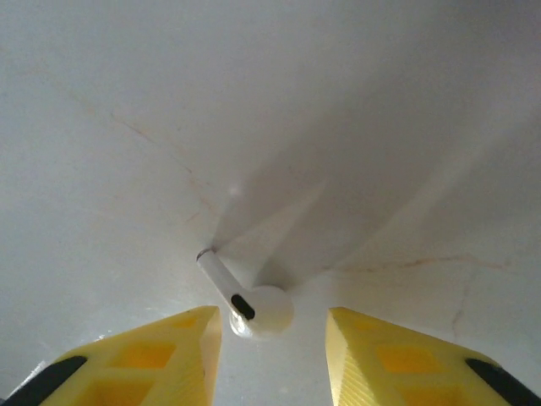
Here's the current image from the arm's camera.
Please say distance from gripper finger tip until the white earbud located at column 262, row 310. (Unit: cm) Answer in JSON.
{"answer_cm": 0.7}

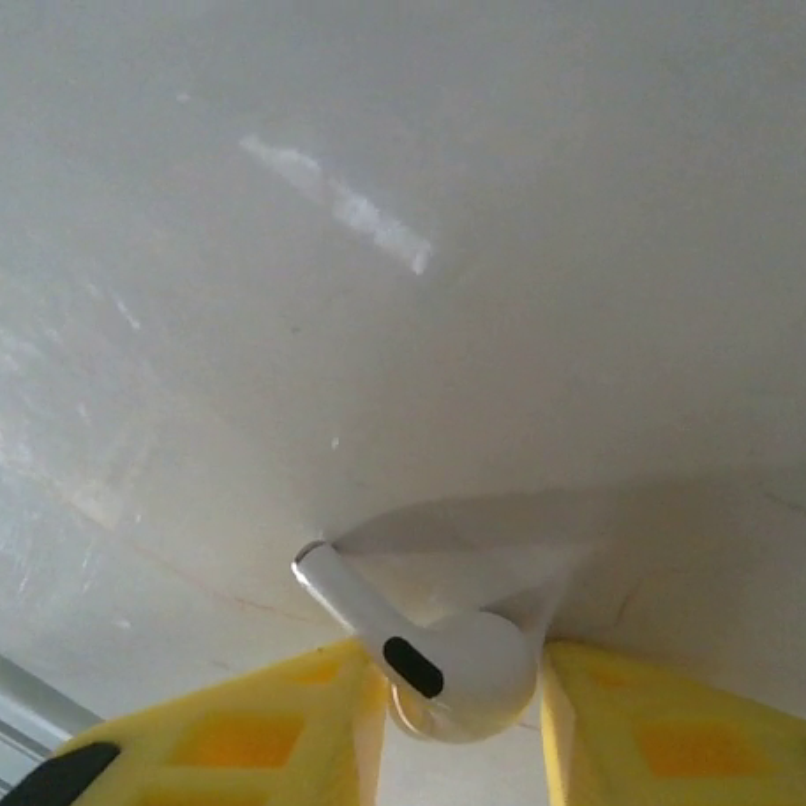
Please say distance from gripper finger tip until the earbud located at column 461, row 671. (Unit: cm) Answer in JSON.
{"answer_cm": 1.2}

